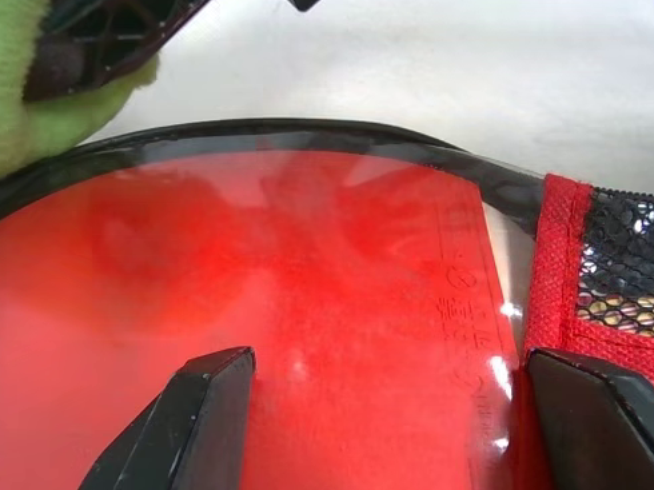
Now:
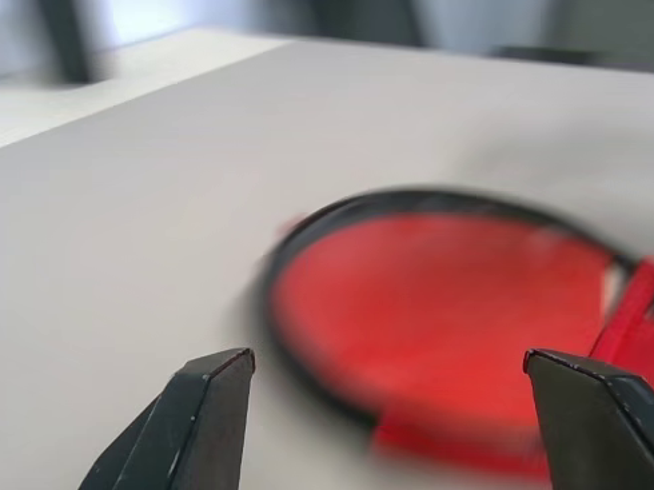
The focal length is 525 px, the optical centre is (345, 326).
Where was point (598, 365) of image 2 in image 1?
on the gripper
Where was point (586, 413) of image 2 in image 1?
on the gripper
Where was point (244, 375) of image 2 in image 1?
on the gripper
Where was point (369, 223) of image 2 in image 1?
[35, 209]
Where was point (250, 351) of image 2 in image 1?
on the gripper
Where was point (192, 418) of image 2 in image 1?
on the gripper
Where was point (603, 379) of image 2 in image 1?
on the gripper
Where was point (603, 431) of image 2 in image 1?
on the gripper
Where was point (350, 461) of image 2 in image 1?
out of view
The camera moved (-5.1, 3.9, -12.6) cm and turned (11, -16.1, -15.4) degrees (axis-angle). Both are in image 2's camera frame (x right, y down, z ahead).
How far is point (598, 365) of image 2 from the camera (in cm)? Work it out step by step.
Same point in image 1: it moves with the camera, so can't triangulate
Estimated depth ≈ 8.4 cm
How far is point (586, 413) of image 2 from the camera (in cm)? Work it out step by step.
Same point in image 1: it moves with the camera, so can't triangulate
Estimated depth ≈ 8.0 cm
